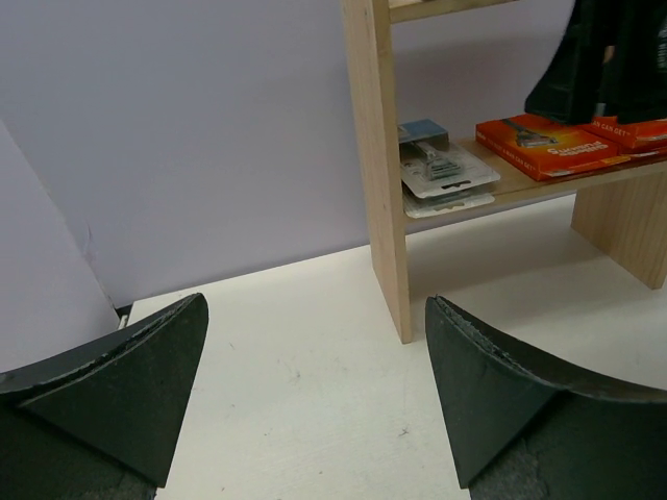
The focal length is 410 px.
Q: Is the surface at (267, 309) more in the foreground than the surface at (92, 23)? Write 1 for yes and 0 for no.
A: 0
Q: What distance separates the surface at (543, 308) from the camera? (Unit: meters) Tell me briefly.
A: The scene depth at the surface at (543, 308) is 0.608 m.
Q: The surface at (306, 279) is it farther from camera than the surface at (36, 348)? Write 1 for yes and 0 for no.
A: 1
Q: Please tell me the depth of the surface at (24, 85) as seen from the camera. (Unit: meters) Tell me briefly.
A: The scene depth at the surface at (24, 85) is 0.572 m.
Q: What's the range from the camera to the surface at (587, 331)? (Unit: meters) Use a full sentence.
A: The distance between the camera and the surface at (587, 331) comes out to 0.558 m.
